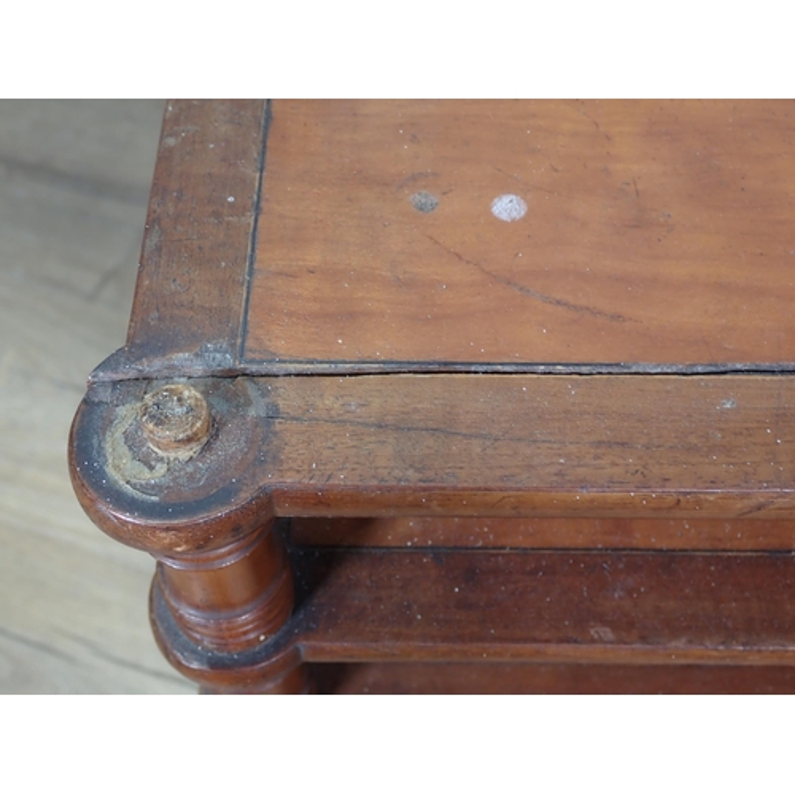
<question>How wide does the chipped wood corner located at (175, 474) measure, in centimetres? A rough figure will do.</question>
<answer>Somewhere near 6 centimetres.</answer>
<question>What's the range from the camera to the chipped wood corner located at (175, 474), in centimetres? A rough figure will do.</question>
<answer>I'd estimate 53 centimetres.</answer>
